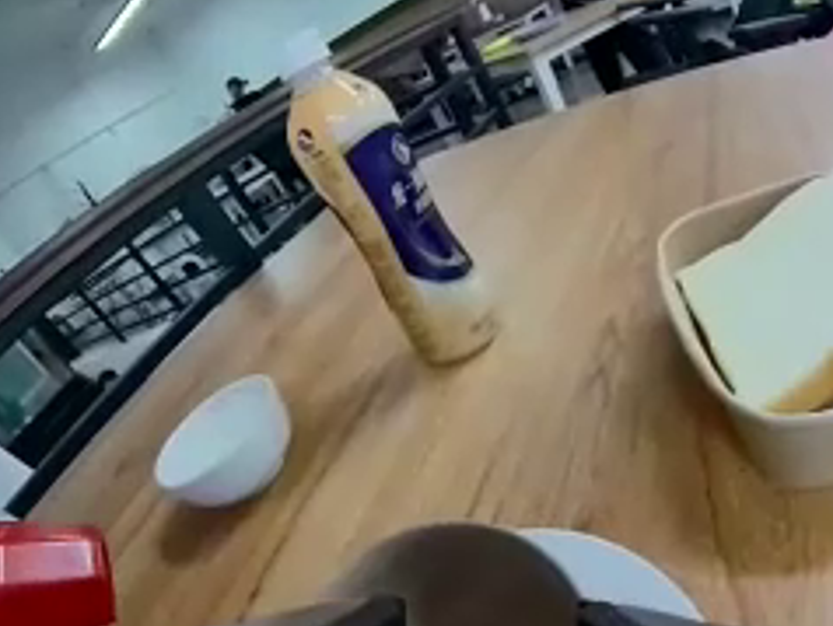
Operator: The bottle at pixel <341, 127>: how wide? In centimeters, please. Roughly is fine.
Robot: ~5 centimeters
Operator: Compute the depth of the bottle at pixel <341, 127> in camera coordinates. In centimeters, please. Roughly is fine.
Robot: ~26 centimeters
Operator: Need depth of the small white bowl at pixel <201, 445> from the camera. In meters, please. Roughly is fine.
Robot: ~0.35 meters
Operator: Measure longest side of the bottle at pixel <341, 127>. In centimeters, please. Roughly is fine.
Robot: ~22 centimeters
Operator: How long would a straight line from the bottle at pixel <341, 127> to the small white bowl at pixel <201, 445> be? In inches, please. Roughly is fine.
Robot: ~9 inches
